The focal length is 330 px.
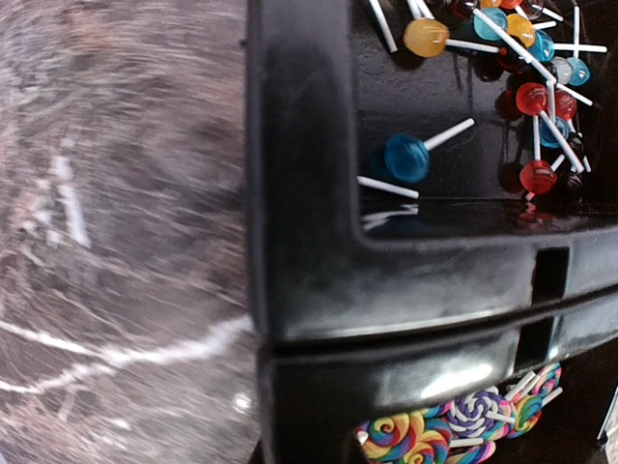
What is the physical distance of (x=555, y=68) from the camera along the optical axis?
0.102 meters

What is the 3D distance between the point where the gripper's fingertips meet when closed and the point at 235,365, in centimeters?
4.5

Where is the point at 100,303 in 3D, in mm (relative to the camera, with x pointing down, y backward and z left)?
(29, -119, 83)

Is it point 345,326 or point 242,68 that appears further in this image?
point 242,68

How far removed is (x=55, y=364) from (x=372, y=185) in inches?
6.44

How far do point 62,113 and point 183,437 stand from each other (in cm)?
15.5

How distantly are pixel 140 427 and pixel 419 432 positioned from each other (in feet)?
0.415

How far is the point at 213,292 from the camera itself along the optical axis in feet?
0.398

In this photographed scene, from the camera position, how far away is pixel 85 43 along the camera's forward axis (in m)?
0.103

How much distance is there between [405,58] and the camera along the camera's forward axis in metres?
0.107

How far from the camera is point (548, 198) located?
0.378 feet

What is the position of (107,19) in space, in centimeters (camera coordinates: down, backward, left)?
(-8.9, -10.2, 8.1)

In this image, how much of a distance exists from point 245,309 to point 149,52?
0.108 m

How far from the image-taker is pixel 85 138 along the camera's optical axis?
10.9 centimetres

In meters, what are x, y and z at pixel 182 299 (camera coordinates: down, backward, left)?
(0.025, -0.121, 0.045)

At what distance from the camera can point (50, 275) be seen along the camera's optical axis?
0.379 ft

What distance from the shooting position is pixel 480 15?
0.319ft

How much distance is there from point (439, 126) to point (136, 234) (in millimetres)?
121

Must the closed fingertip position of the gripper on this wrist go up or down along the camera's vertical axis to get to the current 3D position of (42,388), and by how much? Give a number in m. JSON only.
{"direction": "down", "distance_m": 0.026}

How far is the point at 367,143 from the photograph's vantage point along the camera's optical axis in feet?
0.357

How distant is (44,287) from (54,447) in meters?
0.107

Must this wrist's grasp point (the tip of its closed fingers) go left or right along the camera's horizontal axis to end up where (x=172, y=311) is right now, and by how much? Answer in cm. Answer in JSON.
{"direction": "left", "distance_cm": 5.3}

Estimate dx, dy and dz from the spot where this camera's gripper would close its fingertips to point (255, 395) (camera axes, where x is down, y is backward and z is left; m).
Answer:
(0.015, -0.037, 0.022)

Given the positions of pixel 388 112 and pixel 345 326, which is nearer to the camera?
pixel 345 326

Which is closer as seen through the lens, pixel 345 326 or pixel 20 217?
pixel 345 326
